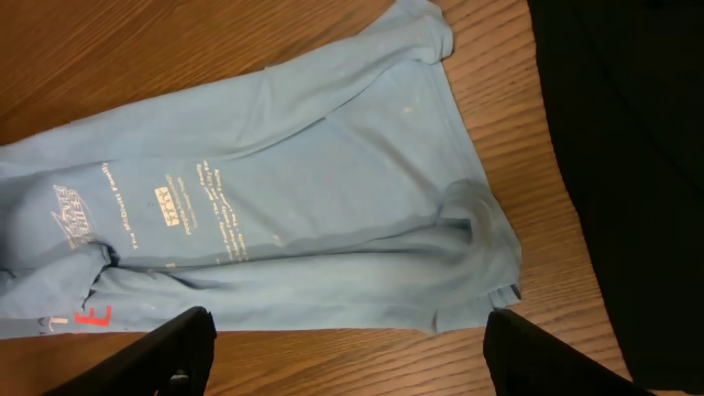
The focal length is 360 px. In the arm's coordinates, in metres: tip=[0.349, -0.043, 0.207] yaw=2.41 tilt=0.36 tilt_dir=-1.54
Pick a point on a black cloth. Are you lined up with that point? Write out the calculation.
Black cloth: pixel (627, 131)
Spot straight below the gripper: (415, 196)
Error right in the picture ≈ 0.145 m
Error up in the picture ≈ 0.054 m
Picture right, in the arm's axes = (cos(yaw), sin(yaw)) = (cos(2.41), sin(2.41)) = (-0.744, 0.668)
Picture up, in the arm's axes = (-sin(yaw), cos(yaw)) = (-0.668, -0.744)
Move = error right * picture right + error up * picture up = 0.145 * (-0.744, 0.668) + 0.054 * (-0.668, -0.744) = (-0.144, 0.057) m
Goal = tip + move = (0.349, -0.043) + (-0.144, 0.057) = (0.205, 0.014) m
Distance to move = sqrt((-0.144)^2 + 0.057^2) = 0.155 m
Lined up (within 0.02 m)? 0.155 >= 0.02, so no
